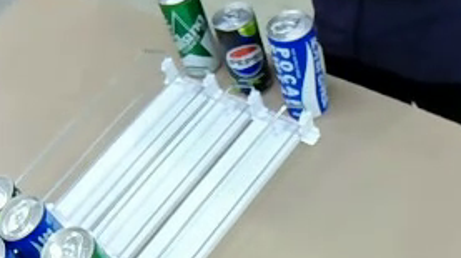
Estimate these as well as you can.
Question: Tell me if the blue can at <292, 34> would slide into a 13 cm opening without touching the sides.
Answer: Yes.

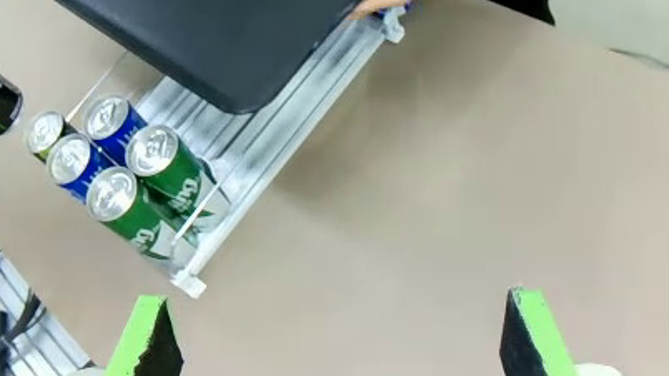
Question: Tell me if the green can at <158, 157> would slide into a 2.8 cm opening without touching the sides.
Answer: No.

